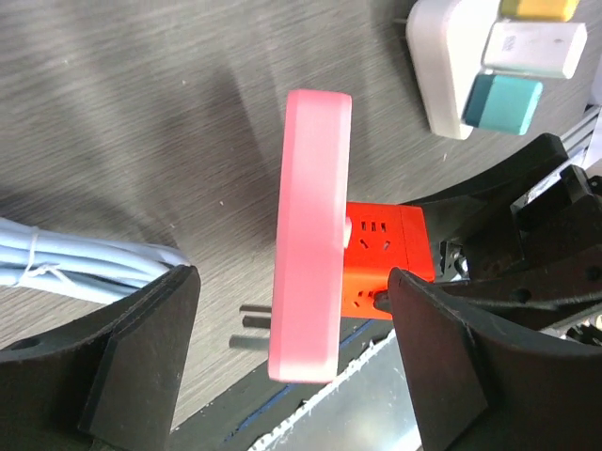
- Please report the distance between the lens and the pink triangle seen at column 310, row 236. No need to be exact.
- I'd say 0.16 m.
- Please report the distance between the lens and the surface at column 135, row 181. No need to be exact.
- I'd say 0.20 m.
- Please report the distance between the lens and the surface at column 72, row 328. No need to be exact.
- I'd say 0.08 m.
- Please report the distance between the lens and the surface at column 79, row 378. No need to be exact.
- I'd say 0.07 m.
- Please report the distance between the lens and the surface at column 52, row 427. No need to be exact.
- I'd say 0.06 m.
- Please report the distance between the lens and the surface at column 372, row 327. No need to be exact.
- I'd say 0.44 m.
